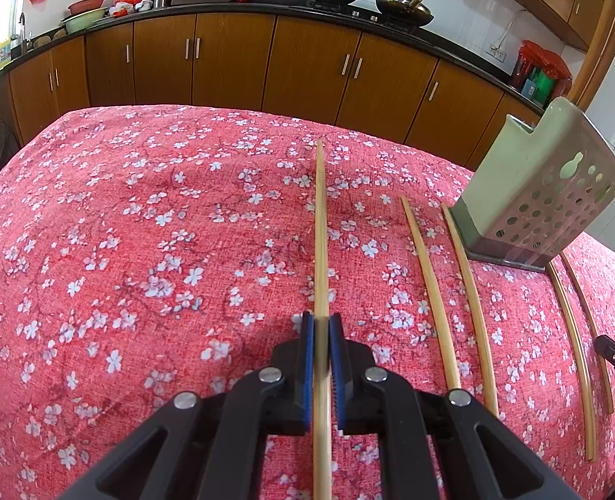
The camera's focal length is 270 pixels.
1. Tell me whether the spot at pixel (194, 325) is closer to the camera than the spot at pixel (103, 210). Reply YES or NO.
YES
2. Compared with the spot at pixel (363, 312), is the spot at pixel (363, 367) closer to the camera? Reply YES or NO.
YES
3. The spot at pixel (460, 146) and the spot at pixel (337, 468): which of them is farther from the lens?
Of the spot at pixel (460, 146) and the spot at pixel (337, 468), the more remote from the camera is the spot at pixel (460, 146).
